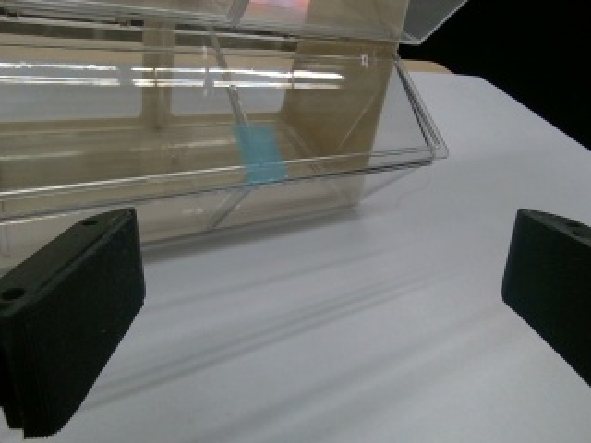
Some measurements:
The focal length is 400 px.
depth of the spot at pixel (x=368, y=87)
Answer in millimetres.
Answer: about 290 millimetres
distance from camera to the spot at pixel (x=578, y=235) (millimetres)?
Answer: about 81 millimetres
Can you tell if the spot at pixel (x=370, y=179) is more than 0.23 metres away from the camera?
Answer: yes
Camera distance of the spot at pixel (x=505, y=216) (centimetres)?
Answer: about 38.3 centimetres
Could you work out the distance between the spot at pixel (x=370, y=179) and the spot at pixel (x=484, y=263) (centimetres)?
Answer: about 12.5 centimetres
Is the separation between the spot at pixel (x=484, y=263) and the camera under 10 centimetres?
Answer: no
